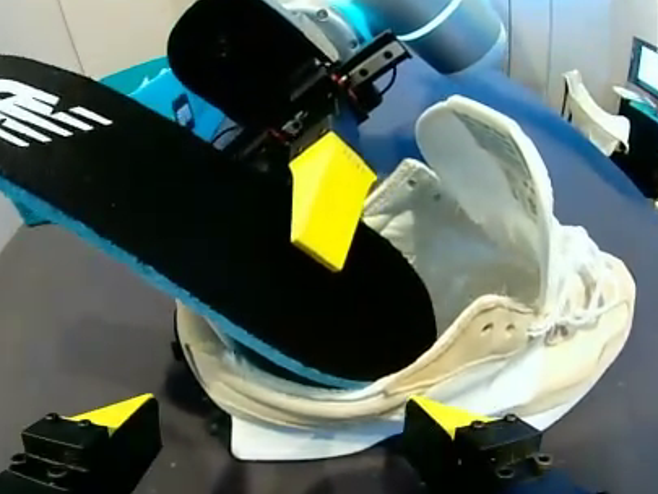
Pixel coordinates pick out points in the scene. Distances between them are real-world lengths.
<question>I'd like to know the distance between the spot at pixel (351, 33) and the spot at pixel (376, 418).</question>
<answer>roughly 25.1 cm</answer>
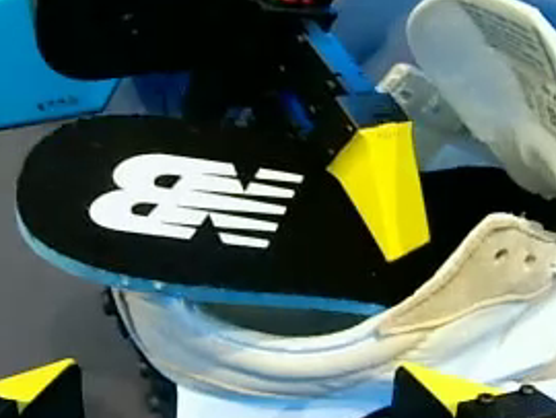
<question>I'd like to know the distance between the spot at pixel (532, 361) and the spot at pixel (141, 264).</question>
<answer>roughly 14.4 cm</answer>
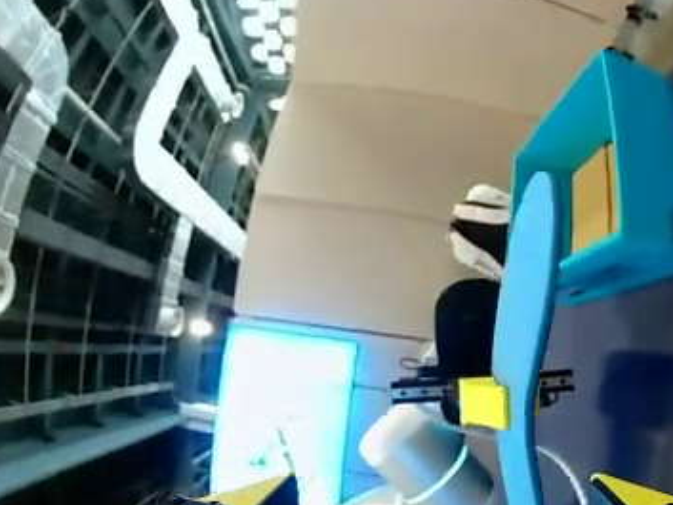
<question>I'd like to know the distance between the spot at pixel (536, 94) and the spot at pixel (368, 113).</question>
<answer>roughly 102.2 cm</answer>
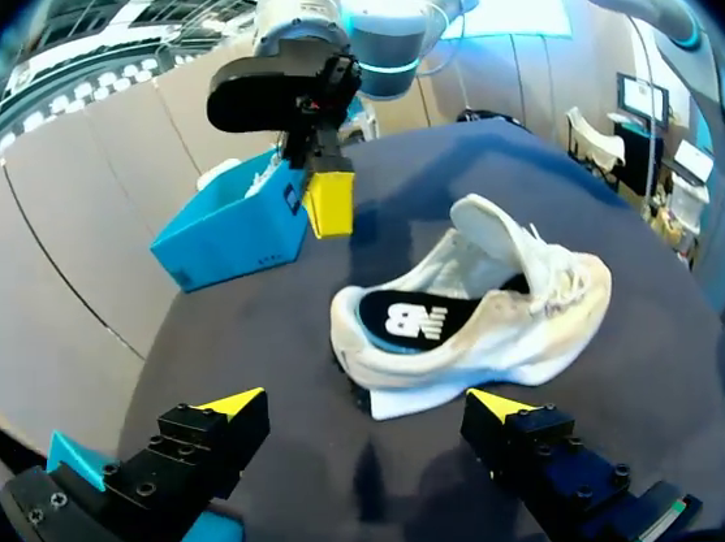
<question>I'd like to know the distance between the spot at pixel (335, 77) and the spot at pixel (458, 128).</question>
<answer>roughly 83.6 cm</answer>
